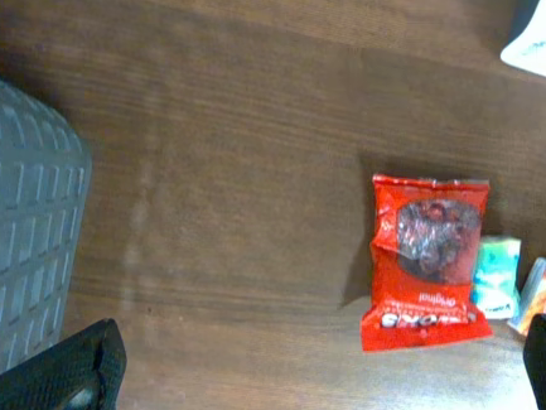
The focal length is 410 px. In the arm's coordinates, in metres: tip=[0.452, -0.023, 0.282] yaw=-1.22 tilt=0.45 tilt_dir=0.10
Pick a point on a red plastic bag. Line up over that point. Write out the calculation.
Red plastic bag: pixel (423, 313)
Where the gripper would land: (290, 225)
Error right in the image ~ 0.117 m
Error up in the image ~ -0.076 m
Image right, in the arm's axes = (cos(yaw), sin(yaw)) = (cos(-1.22), sin(-1.22)) = (0.344, -0.939)
Image up, in the arm's axes = (-sin(yaw), cos(yaw)) = (0.939, 0.344)
Move = error right * image right + error up * image up = 0.117 * (0.344, -0.939) + (-0.076) * (0.939, 0.344) = (-0.031, -0.136) m
Goal = tip + move = (0.452, -0.023) + (-0.031, -0.136) = (0.421, -0.159) m
Length of the move = sqrt((-0.031)**2 + (-0.136)**2) = 0.139 m
Already lined up (within 0.02 m)? 0.139 >= 0.02, so no
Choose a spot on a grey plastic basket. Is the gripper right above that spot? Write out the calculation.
Grey plastic basket: pixel (5, 152)
Where the gripper would land: (290, 225)
Error right in the image ~ -0.150 m
Error up in the image ~ 0.052 m
Image right, in the arm's axes = (cos(yaw), sin(yaw)) = (cos(-1.22), sin(-1.22)) = (0.344, -0.939)
Image up, in the arm's axes = (-sin(yaw), cos(yaw)) = (0.939, 0.344)
Move = error right * image right + error up * image up = -0.150 * (0.344, -0.939) + 0.052 * (0.939, 0.344) = (-0.003, 0.159) m
Goal = tip + move = (0.452, -0.023) + (-0.003, 0.159) = (0.449, 0.136) m
Length of the move = sqrt((-0.003)**2 + 0.159**2) = 0.159 m
Lined up (within 0.02 m)? 0.159 >= 0.02, so no
